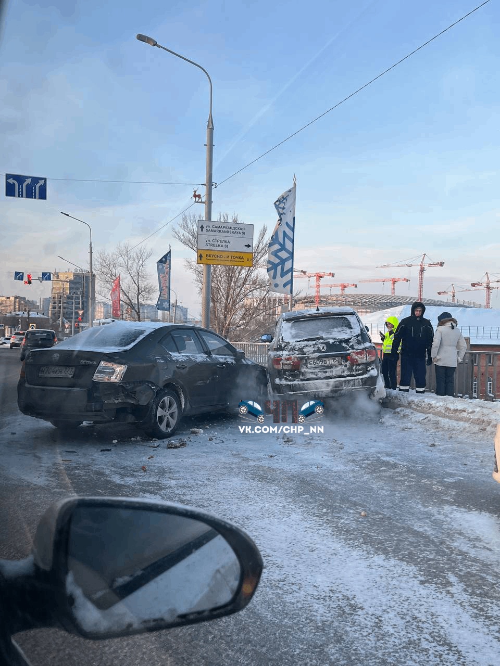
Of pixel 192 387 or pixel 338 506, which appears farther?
pixel 192 387

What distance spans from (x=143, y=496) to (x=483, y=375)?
8.28 m

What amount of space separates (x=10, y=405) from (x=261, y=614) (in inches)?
339

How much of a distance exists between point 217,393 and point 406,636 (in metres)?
5.75

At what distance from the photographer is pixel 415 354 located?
10742mm

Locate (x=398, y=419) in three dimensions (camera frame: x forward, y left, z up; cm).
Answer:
(908, -233, -136)

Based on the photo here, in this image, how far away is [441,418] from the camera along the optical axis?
8680mm

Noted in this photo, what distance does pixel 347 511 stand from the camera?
4.27 metres

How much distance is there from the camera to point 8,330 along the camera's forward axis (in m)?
63.2

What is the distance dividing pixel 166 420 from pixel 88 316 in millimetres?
36016

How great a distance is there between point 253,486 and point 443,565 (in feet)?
6.37

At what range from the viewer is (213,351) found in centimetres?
832

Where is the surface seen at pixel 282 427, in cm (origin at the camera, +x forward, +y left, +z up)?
(841, -47, -138)

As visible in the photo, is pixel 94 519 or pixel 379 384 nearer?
pixel 94 519

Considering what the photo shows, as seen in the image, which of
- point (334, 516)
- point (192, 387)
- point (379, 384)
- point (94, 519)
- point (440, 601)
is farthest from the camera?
point (379, 384)

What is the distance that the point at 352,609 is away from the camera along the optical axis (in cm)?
274

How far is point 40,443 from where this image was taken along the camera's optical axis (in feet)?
21.7

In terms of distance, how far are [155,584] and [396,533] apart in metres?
3.00

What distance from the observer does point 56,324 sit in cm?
2795

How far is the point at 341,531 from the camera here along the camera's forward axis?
3826 millimetres

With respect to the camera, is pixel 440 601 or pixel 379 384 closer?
pixel 440 601

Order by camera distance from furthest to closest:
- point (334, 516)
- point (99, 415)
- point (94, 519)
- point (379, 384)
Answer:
1. point (379, 384)
2. point (99, 415)
3. point (334, 516)
4. point (94, 519)

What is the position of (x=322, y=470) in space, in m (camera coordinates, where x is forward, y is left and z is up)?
(5.60, -0.70, -1.34)
